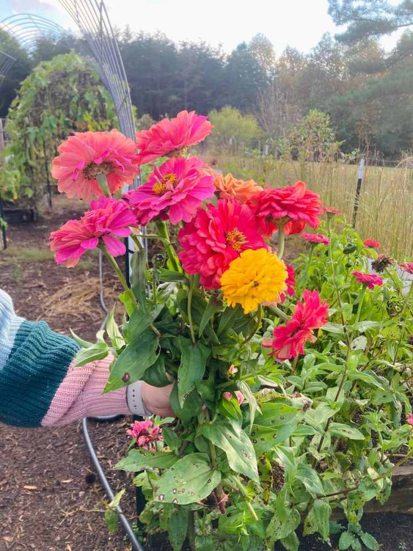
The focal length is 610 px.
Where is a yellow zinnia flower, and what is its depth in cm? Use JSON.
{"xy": [254, 279], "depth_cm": 66.1}
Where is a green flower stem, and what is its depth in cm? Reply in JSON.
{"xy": [190, 307], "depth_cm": 80.9}
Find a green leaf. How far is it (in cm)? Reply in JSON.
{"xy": [190, 366], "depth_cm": 80.6}
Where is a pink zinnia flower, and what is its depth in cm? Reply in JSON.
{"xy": [217, 239], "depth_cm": 70.1}
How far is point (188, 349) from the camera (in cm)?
82.0
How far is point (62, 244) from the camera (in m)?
0.708
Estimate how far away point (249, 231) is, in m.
0.734
